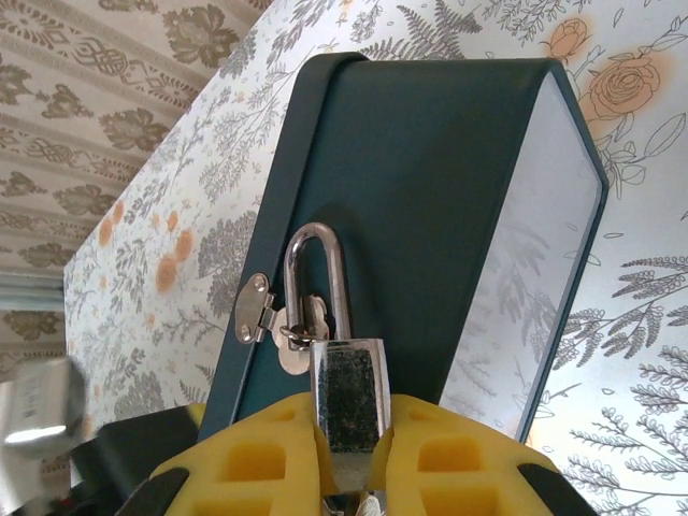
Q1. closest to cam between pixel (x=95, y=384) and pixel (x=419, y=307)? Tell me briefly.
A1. Depth-wise, of pixel (x=95, y=384) and pixel (x=419, y=307), the nearer is pixel (x=419, y=307).

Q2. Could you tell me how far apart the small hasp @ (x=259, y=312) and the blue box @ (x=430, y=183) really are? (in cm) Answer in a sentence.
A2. The actual distance between the small hasp @ (x=259, y=312) and the blue box @ (x=430, y=183) is close to 6.1 centimeters.

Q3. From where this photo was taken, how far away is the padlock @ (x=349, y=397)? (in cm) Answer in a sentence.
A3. Judging by eye, the padlock @ (x=349, y=397) is 7.3 centimeters from the camera.

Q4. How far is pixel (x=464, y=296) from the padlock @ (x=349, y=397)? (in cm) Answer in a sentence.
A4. The 3D distance between pixel (x=464, y=296) and the padlock @ (x=349, y=397) comes to 3.4 centimeters.

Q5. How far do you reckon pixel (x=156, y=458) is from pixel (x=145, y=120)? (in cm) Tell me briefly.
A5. The straight-line distance between pixel (x=156, y=458) and pixel (x=145, y=120) is 41.5 centimeters.

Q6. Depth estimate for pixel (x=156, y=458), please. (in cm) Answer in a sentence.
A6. The estimated depth of pixel (x=156, y=458) from the camera is 16.1 centimeters.

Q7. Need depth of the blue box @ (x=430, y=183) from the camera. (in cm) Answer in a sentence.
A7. Seen from the camera, the blue box @ (x=430, y=183) lies at a depth of 9.7 centimeters.

